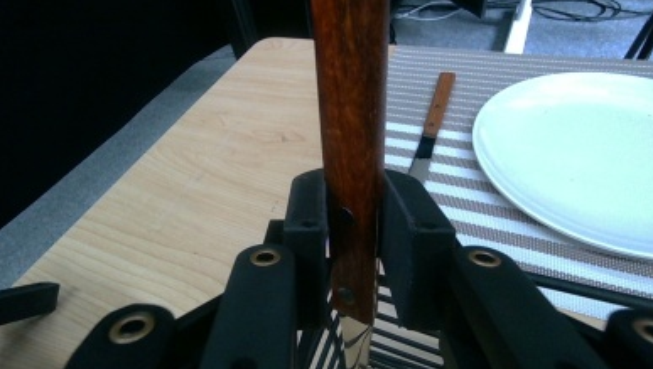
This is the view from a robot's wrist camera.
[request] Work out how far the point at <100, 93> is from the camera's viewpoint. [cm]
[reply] About 111 cm.
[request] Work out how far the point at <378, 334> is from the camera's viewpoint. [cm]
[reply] About 22 cm.
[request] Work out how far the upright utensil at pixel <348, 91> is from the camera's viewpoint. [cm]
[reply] About 7 cm.
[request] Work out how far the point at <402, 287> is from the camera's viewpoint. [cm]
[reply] About 8 cm.
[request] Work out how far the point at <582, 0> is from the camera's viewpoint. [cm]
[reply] About 168 cm.
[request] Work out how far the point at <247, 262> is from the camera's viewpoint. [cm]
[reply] About 7 cm.
